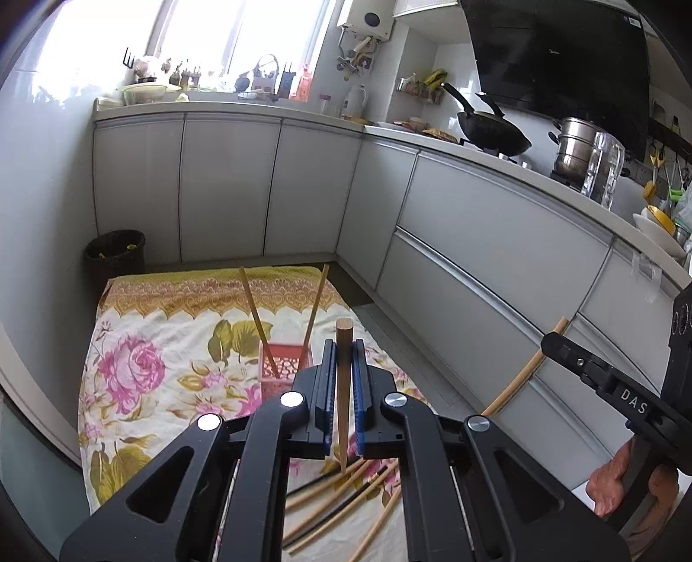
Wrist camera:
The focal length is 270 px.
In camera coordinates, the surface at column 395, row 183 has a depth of 101.2 centimetres.
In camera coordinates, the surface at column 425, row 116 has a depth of 142.0 centimetres.
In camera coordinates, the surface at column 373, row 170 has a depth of 111.9 centimetres.
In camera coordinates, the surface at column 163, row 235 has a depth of 92.6 centimetres.
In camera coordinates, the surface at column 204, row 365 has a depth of 41.2 centimetres.
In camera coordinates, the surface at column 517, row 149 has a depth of 81.0 centimetres.
